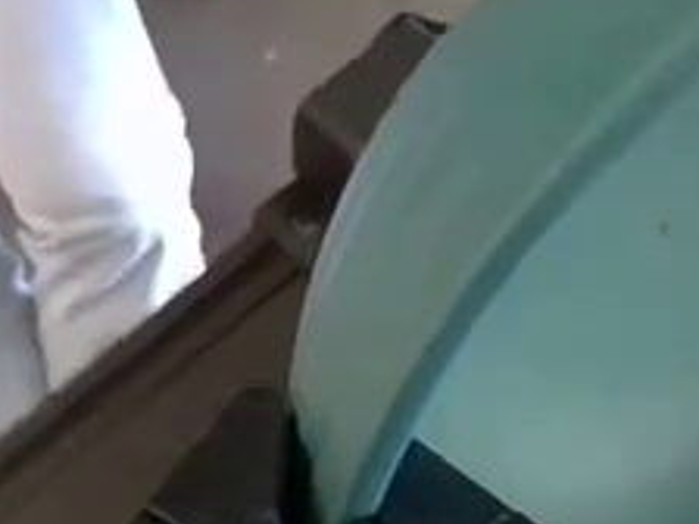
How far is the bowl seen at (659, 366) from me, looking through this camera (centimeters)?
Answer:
The bowl seen at (659, 366) sits about 13.6 centimeters away.
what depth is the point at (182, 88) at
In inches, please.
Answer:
Around 45.8 inches.
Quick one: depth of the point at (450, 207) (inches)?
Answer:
About 3.3 inches.
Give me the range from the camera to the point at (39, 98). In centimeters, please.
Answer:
It's 65.0 centimeters away.
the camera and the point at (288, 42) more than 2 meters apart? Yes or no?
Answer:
no
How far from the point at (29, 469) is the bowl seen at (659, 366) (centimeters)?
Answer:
The distance is about 20.8 centimeters.
